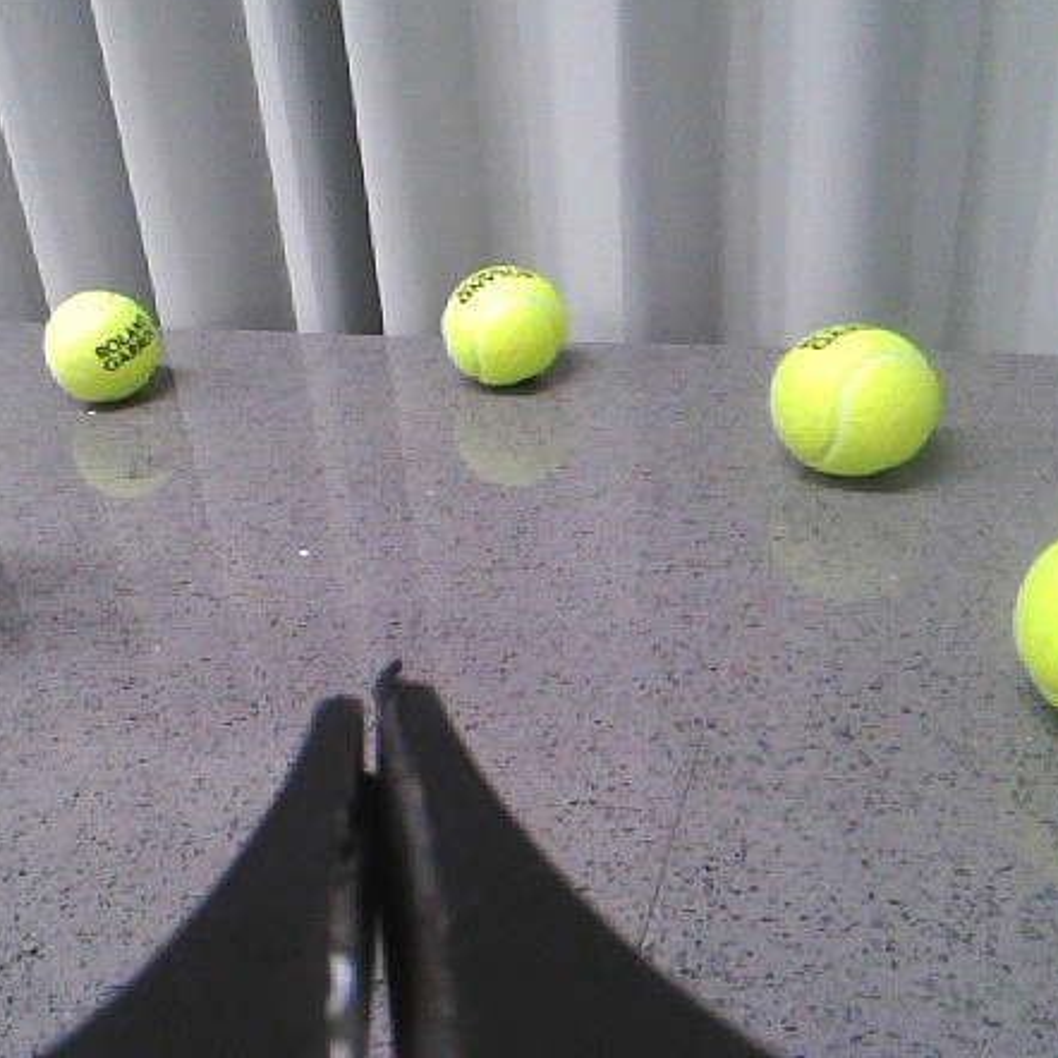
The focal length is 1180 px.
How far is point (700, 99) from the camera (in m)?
0.67
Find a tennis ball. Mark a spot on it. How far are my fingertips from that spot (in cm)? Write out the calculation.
Where the fingertips would meet: at (386, 779), depth ≈ 11.7 cm
Tennis ball: at (855, 398), depth ≈ 49.0 cm
Forward = object depth - fingertip depth = 49.0 - 11.7 = 37.3 cm
Right of the fingertips ≈ 20.3 cm
Down from the fingertips ≈ -5.6 cm
Distance = sqrt(forward^2 + right^2 + down^2) = sqrt(37.3^2 + 20.3^2 + (-5.6)^2) = 42.8 cm
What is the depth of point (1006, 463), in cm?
52.0
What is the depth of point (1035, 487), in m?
0.50
